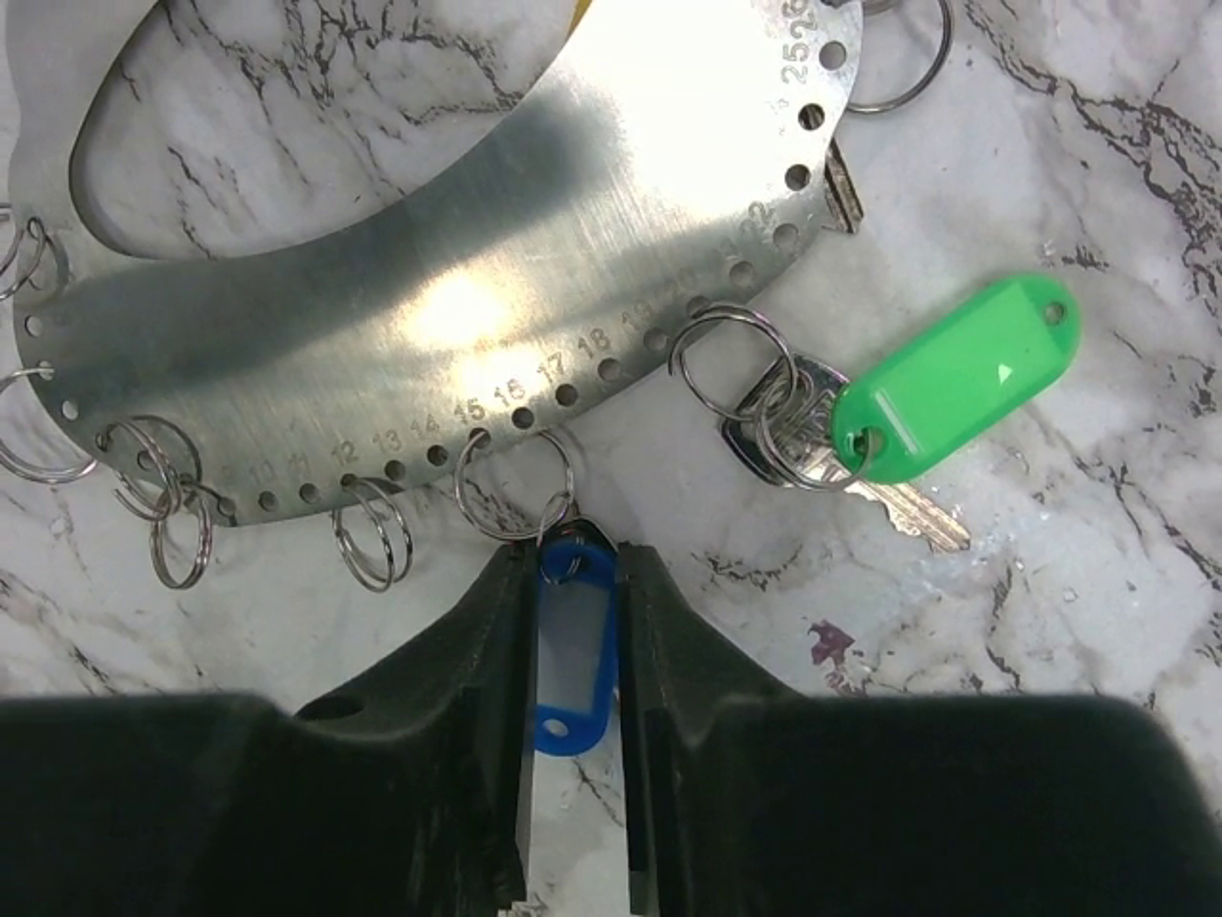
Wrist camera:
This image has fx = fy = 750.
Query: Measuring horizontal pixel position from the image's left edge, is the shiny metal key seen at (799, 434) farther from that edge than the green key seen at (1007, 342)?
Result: No
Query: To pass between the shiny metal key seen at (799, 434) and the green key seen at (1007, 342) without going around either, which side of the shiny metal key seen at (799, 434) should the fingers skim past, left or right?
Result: Right
